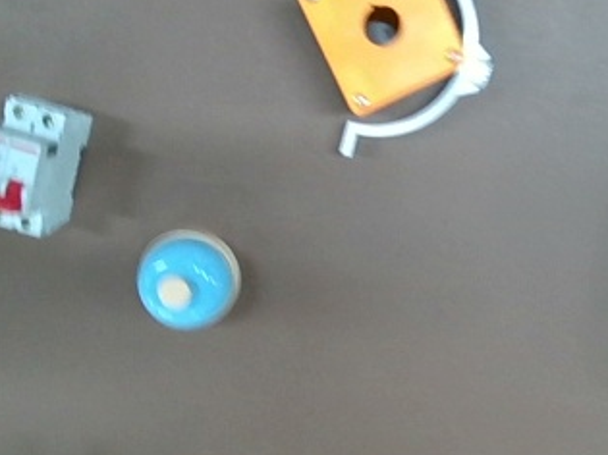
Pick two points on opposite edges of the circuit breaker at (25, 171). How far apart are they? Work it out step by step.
Real span ≈ 7.9 cm
Opposite edges: (11, 229), (43, 101)
Span in the image = √((43 - 11)² + (229 - 101)²) = 132 px
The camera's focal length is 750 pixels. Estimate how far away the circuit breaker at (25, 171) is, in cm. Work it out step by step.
Depth = focal length × real span / span in the image = 750 × 7.9 / 132 = 44.9 cm
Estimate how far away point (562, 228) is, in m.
0.499
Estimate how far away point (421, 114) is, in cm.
46.4
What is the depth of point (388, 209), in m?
0.495
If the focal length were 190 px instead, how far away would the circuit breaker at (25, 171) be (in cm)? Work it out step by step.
Depth = focal length × real span / span in the image = 190 × 7.9 / 132 = 11.4 cm
